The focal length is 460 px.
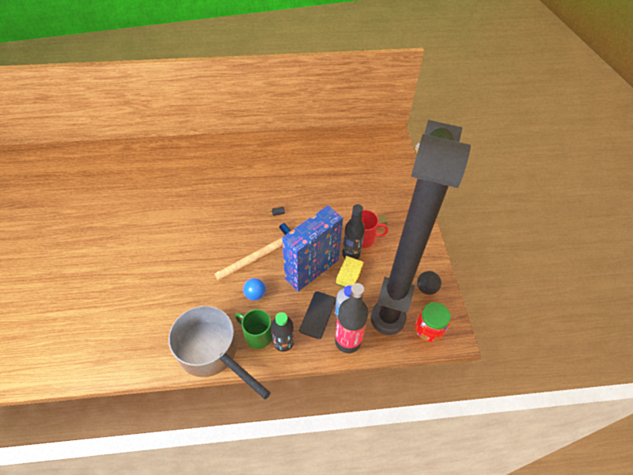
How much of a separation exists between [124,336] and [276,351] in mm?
438

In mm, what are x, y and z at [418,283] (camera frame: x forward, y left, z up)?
(1389, -308, -139)

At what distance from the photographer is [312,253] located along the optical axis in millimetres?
1310

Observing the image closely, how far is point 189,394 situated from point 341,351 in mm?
886

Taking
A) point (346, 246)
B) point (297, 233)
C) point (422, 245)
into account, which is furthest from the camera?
point (346, 246)

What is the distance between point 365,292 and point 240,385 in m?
0.81

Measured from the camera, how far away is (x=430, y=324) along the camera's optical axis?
1.26 meters

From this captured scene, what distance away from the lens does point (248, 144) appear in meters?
1.79

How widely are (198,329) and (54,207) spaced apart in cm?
72.2

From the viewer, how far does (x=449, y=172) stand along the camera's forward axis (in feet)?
2.55

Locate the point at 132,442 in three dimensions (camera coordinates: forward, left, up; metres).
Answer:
(0.616, 0.245, -0.274)

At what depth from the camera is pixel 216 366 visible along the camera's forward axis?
1.22 m

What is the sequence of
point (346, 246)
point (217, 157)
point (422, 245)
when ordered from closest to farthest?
1. point (422, 245)
2. point (346, 246)
3. point (217, 157)

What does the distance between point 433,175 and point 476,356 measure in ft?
2.38

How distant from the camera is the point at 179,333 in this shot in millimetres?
1288

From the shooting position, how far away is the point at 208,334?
1324 millimetres

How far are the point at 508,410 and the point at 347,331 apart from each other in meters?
0.57

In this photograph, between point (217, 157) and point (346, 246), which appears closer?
point (346, 246)

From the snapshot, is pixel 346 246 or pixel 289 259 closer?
pixel 289 259

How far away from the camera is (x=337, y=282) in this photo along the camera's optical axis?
4.658ft

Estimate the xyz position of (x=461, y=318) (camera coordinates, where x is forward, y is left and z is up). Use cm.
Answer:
(137.3, -43.2, -24.1)

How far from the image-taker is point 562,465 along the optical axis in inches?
69.17
